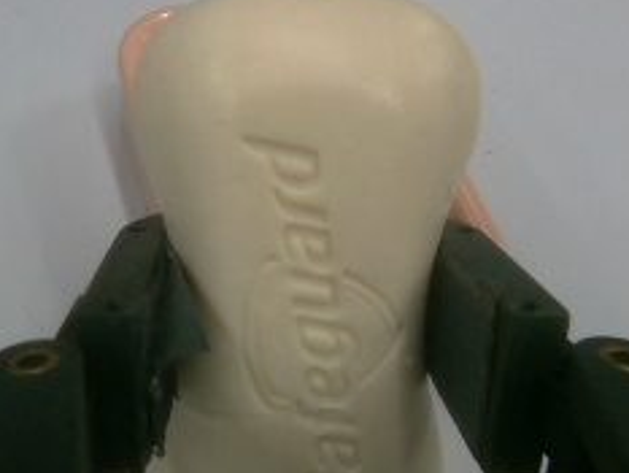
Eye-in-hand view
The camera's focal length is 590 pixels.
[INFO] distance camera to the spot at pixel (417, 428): 3.5 in
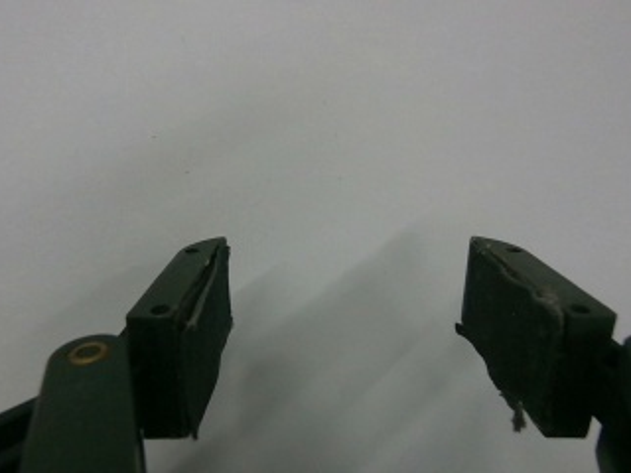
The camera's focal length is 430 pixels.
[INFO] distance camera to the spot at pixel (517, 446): 4.7 in
